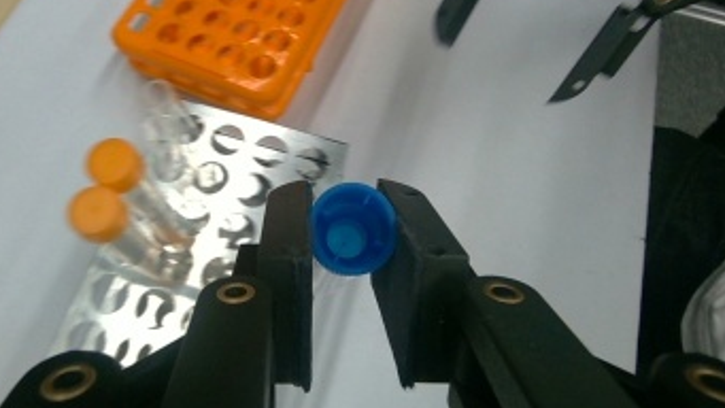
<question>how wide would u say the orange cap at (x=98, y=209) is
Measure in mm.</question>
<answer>I'd estimate 21 mm.</answer>
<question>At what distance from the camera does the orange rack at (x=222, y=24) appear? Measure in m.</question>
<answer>I'd say 0.316 m.</answer>
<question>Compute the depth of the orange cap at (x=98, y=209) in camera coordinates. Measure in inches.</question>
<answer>I'd estimate 6.9 in.</answer>
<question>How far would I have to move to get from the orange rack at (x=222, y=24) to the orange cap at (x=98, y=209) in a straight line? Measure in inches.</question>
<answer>Roughly 7.4 in in a straight line.</answer>
